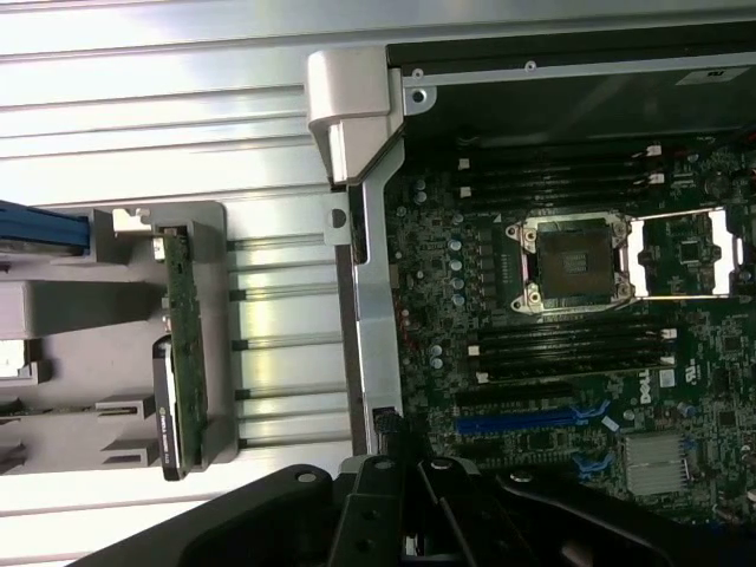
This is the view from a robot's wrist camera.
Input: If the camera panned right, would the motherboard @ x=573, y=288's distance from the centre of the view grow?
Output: no
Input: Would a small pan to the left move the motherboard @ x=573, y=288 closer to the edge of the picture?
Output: yes
